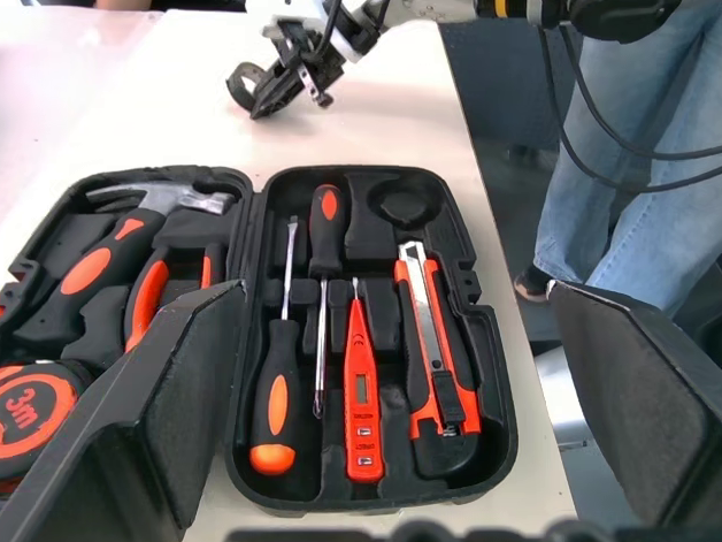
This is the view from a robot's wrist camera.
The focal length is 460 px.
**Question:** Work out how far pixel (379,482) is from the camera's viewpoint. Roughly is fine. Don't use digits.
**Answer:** two hundred six millimetres

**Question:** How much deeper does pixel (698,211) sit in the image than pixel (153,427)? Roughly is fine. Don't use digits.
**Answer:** six hundred forty-six millimetres

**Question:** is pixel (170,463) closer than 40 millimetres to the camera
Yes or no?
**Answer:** no

